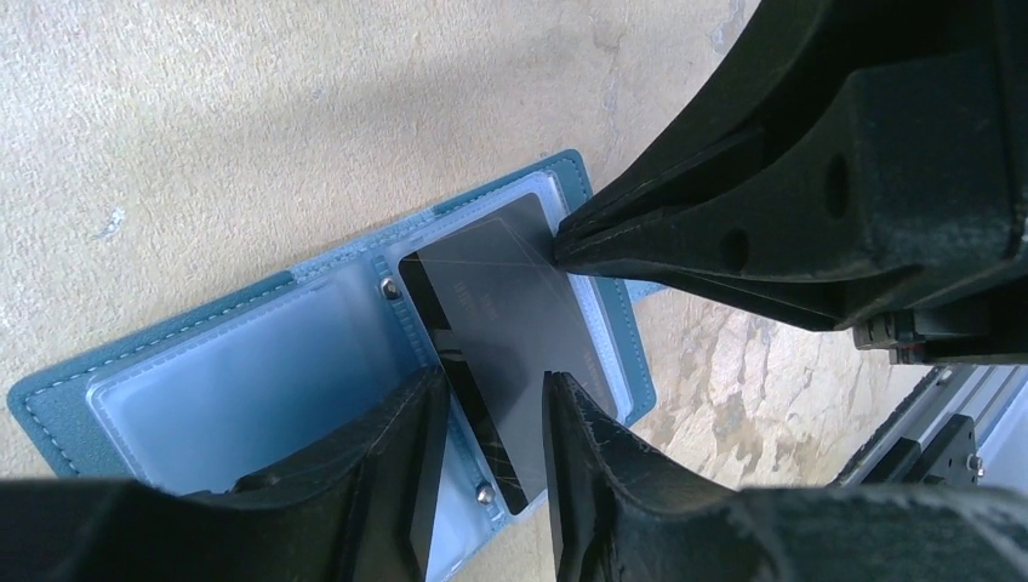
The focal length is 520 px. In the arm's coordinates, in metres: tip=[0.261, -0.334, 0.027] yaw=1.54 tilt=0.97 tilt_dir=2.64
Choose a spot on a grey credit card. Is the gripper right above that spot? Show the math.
Grey credit card: at (493, 300)
Where the gripper would land: (475, 374)
Gap right in the picture ≈ 0.006 m
Gap up in the picture ≈ 0.022 m
Picture right, in the arm's axes = (cos(yaw), sin(yaw)) = (cos(1.54), sin(1.54)) = (0.031, 1.000)
Picture up, in the arm's axes = (-sin(yaw), cos(yaw)) = (-1.000, 0.031)
Move = gap right × picture right + gap up × picture up = 0.006 × (0.031, 1.000) + 0.022 × (-1.000, 0.031) = (-0.022, 0.007) m
Target = tip + move = (0.261, -0.334) + (-0.022, 0.007) = (0.239, -0.327) m
Distance to move = √((-0.022)² + 0.007²) = 0.023 m
Lined up (within 0.02 m)? 0.023 ≥ 0.02, so no
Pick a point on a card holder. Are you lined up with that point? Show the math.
Card holder: at (194, 400)
Where the gripper would land: (475, 374)
Gap right in the picture ≈ -0.072 m
Gap up in the picture ≈ 0.001 m
Picture right, in the arm's axes = (cos(yaw), sin(yaw)) = (cos(1.54), sin(1.54)) = (0.031, 1.000)
Picture up, in the arm's axes = (-sin(yaw), cos(yaw)) = (-1.000, 0.031)
Move = gap right × picture right + gap up × picture up = -0.072 × (0.031, 1.000) + 0.001 × (-1.000, 0.031) = (-0.003, -0.072) m
Target = tip + move = (0.261, -0.334) + (-0.003, -0.072) = (0.258, -0.406) m
Distance to move = √((-0.003)² + (-0.072)²) = 0.072 m
Lined up (within 0.02 m)? 0.072 ≥ 0.02, so no
